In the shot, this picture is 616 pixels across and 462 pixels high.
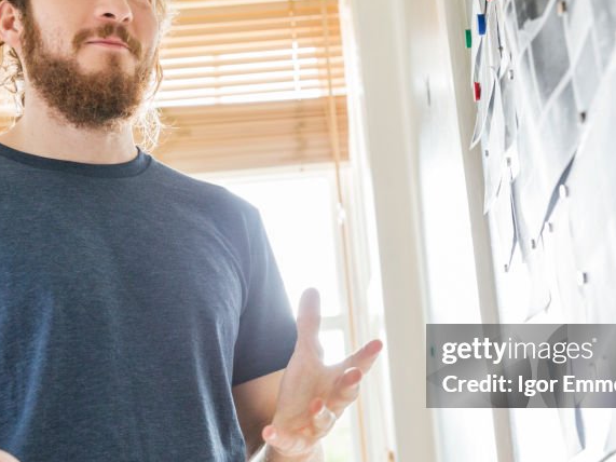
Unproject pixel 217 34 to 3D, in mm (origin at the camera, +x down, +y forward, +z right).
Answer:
(-515, 2538, -237)

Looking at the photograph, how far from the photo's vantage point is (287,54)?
2507 millimetres

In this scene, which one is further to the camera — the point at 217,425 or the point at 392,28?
the point at 392,28

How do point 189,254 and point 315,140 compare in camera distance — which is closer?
point 189,254

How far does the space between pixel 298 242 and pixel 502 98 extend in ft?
5.15

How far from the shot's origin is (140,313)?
1131mm

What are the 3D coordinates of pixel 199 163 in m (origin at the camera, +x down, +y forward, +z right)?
(-0.17, 2.44, -0.27)

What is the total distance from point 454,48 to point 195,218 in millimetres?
406

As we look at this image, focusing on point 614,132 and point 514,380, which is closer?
point 614,132

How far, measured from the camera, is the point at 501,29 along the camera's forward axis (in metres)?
0.95

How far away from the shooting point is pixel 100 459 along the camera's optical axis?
1031 millimetres

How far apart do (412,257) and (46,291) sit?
1.19 metres

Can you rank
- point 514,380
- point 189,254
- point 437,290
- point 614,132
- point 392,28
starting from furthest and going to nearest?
point 392,28 → point 437,290 → point 189,254 → point 514,380 → point 614,132

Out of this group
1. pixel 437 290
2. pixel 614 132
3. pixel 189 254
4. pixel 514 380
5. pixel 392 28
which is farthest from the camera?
pixel 392 28

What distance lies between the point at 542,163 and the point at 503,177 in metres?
0.18

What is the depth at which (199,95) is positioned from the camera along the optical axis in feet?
8.20

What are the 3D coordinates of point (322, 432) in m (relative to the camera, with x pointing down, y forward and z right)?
(0.22, 1.06, 0.02)

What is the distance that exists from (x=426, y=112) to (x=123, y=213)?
2.46 feet

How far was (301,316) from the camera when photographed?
1.10 metres

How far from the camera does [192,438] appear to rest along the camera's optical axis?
1088 millimetres

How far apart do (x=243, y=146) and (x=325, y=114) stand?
23 centimetres

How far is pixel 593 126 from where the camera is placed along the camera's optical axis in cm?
66

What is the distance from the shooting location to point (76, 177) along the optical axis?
1224 millimetres
